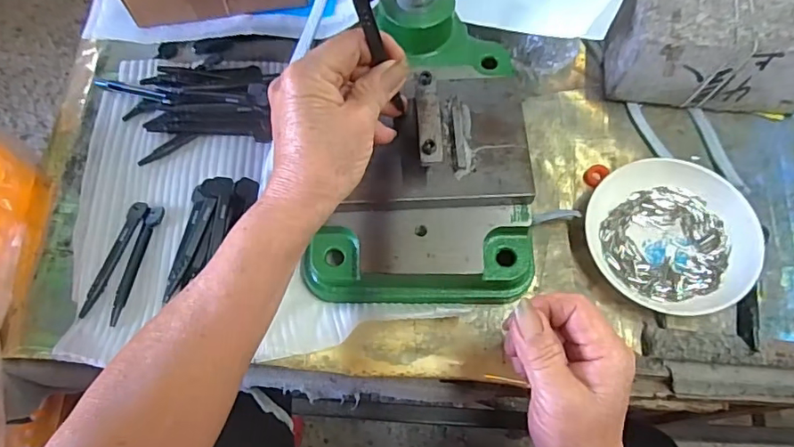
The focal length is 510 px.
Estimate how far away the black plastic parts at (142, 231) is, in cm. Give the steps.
Endpoints: (138, 202), (84, 319)
Real span ≈ 9.8 cm
Span in pixels = sqrt((138 - 84)^2 + (319 - 202)^2) = 129 px
Depth = focal length * real span / span in pixels = 510 * 9.8 / 129 = 38.7 cm
